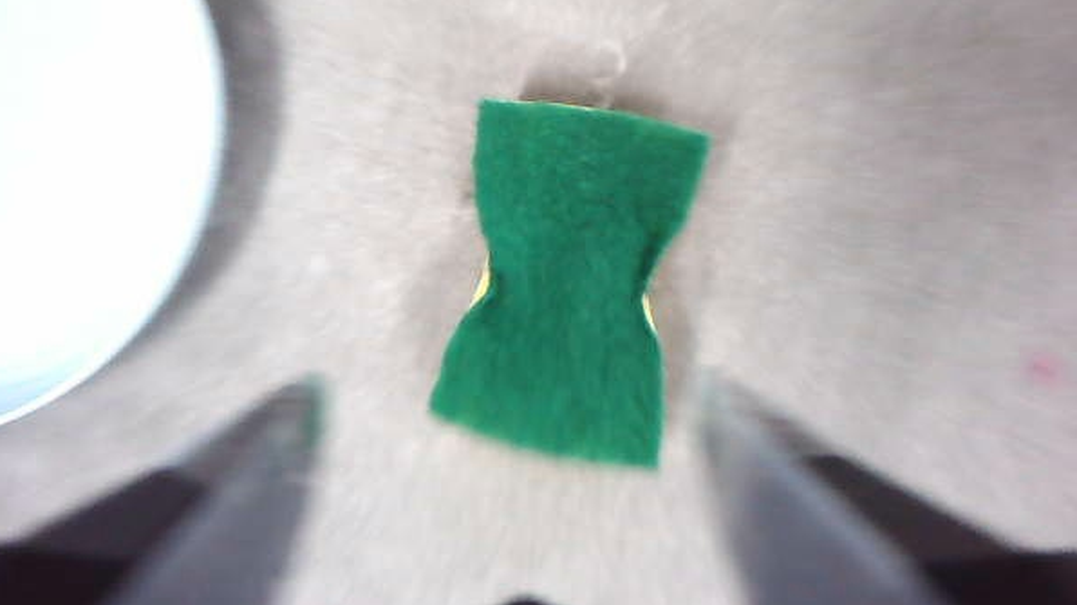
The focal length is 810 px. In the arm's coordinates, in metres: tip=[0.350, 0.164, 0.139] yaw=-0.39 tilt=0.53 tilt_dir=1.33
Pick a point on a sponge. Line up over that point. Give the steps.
Sponge: at (508, 409)
Where the gripper would land: (539, 379)
Error right in the image ≈ -0.008 m
Error up in the image ≈ -0.009 m
Image right, in the arm's axes = (cos(yaw), sin(yaw)) = (cos(-0.39), sin(-0.39)) = (0.925, -0.380)
Image up, in the arm's axes = (-sin(yaw), cos(yaw)) = (0.380, 0.925)
Move = error right * image right + error up * image up = -0.008 * (0.925, -0.380) + (-0.009) * (0.380, 0.925) = (-0.011, -0.005) m
New position = tip + move = (0.350, 0.164) + (-0.011, -0.005) = (0.339, 0.159) m
Length of the move = sqrt((-0.011)^2 + (-0.005)^2) = 0.012 m
Lined up already (within 0.02 m)? 0.012 < 0.02, so yes
